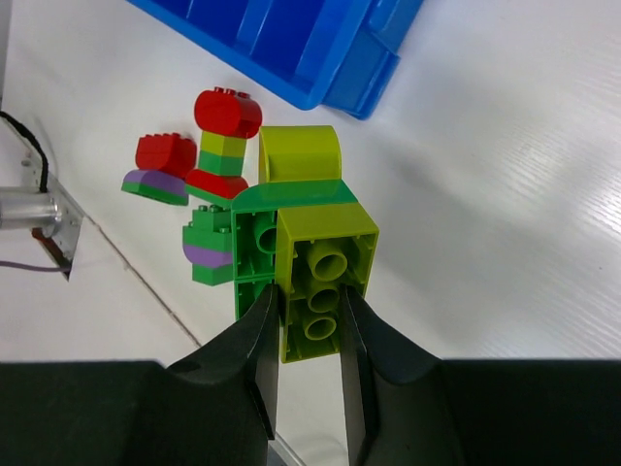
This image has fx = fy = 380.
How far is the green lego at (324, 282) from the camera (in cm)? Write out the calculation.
Physical span ≈ 3.3 cm
Edge pixels: (276, 282), (367, 282)
Span in the image = 367 − 276 = 91 px
Depth = focal length × physical span ÷ span in the image = 380 × 3.3 ÷ 91 = 13.8 cm
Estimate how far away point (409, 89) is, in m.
0.289
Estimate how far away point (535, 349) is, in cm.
26.2
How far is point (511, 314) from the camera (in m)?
0.268
